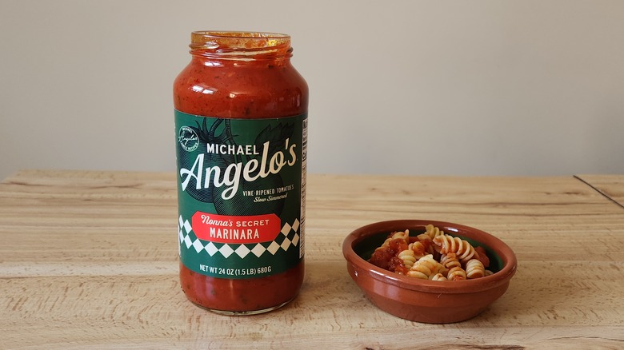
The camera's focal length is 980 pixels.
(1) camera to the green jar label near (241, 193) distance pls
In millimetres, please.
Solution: around 611 millimetres
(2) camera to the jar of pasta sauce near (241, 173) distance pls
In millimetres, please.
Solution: around 608 millimetres
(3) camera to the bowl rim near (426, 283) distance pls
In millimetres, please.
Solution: around 605 millimetres
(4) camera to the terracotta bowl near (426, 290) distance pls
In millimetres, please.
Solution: around 606 millimetres
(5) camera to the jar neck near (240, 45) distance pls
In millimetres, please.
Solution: around 615 millimetres
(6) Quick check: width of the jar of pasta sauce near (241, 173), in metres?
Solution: around 0.078 metres
